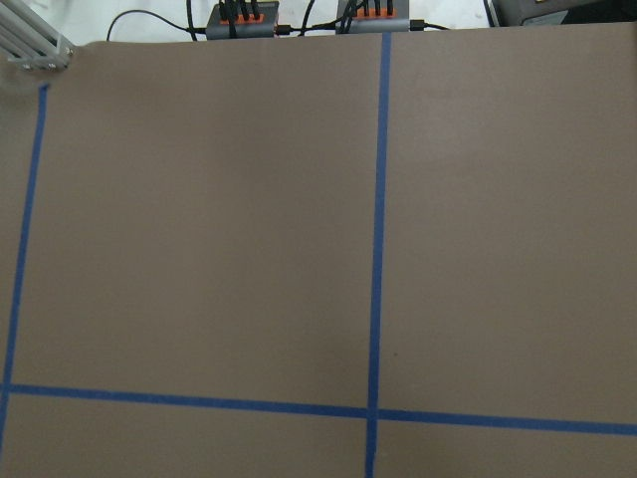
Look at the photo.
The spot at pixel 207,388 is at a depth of 46.4 cm.
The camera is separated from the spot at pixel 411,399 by 43.7 cm.
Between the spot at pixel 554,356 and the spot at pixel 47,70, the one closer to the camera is the spot at pixel 554,356.
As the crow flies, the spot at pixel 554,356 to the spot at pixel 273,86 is 39.5 cm.
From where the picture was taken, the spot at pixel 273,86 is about 50.8 cm away.
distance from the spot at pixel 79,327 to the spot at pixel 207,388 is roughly 15.8 cm
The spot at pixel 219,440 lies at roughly 45.4 cm from the camera.
